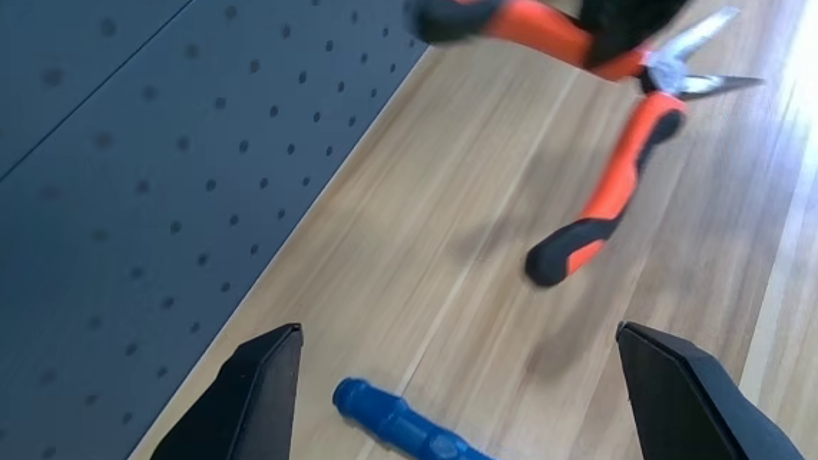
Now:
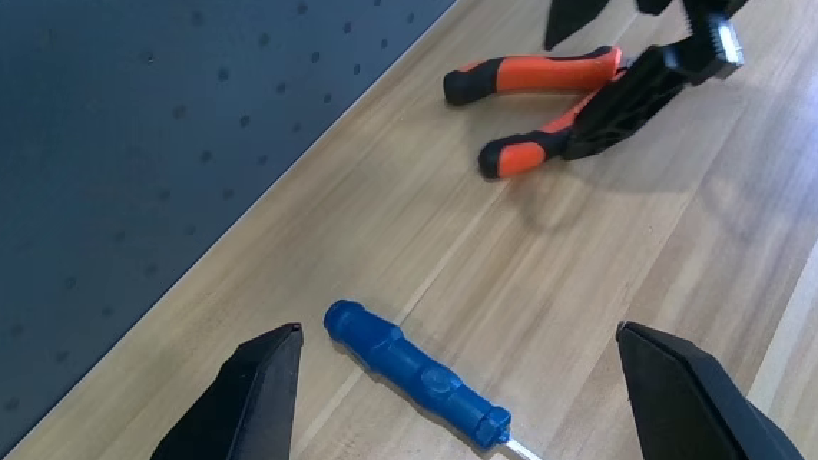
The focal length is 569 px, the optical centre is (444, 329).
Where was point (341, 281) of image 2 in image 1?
[343, 356]
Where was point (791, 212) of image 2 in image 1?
[748, 238]
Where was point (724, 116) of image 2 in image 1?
[676, 152]
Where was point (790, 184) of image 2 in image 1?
[744, 210]
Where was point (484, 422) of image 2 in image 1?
out of view
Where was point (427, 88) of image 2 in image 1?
[397, 156]
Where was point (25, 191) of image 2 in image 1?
[51, 338]
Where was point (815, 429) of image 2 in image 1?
[795, 443]
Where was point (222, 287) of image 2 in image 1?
hidden
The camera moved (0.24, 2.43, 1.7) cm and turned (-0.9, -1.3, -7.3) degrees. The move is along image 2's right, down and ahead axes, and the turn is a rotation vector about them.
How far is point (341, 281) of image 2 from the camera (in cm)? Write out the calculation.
Match in image 1: (343, 356)
Lens distortion: small
Without the rotation = (343, 356) rotated by (0.9, 1.3, 7.3) degrees = (354, 335)
Disparity in y = 335 − 281 = 54 px
Pixels from centre = 335 − 329 = 6 px
Depth = (focal length × move down − pixels from centre × move ahead) ÷ disparity = (569 × 2.43 − 6 × 1.7) ÷ 54 = (1382.67 − 10.2) ÷ 54 = 1372.47 ÷ 54 = 25.4 cm
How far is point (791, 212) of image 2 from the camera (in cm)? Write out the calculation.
Match in image 1: (748, 238)
Lens distortion: small
Without the rotation = (748, 238) rotated by (0.9, 1.3, 7.3) degrees = (775, 268)
Disparity in y = 268 − 212 = 56 px
Pixels from centre = 268 − 329 = -61 px
Depth = (focal length × move down − pixels from centre × move ahead) ÷ disparity = (569 × 2.43 − (-61) × 1.7) ÷ 56 = (1382.67 − (-103.7)) ÷ 56 = 1486.37 ÷ 56 = 26.5 cm
